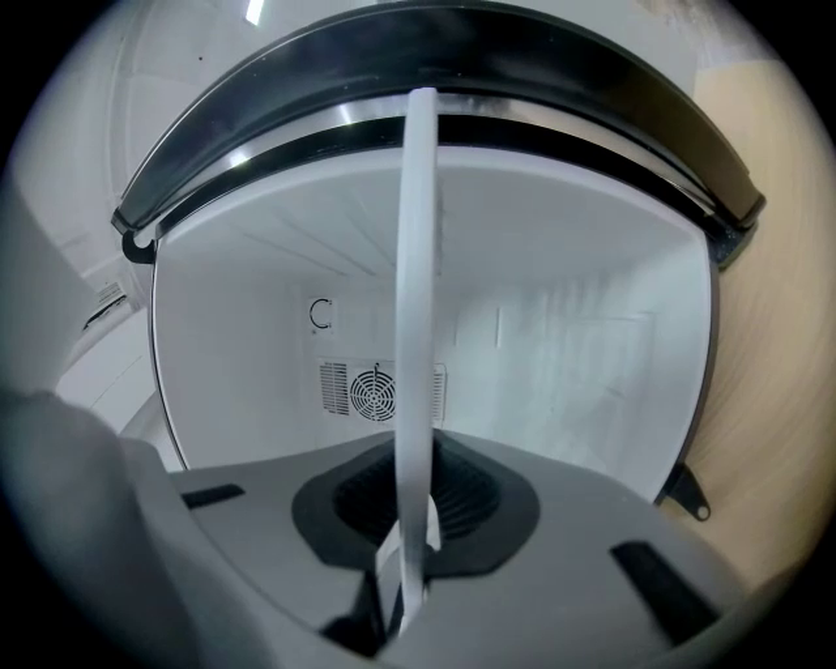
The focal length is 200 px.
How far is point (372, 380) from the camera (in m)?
0.233
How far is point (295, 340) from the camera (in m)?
0.246
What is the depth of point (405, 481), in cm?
7.4
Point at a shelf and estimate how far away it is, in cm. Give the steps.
Position in the image: (419, 263)
Opposite edges: (395, 359), (431, 360)
Span in the image = sqrt((431 - 395)**2 + (360 - 359)**2) = 36 px
Actual span ~ 1.3 cm
Depth = focal length * actual span / span in the image = 200 * 1.3 / 36 = 7.2 cm
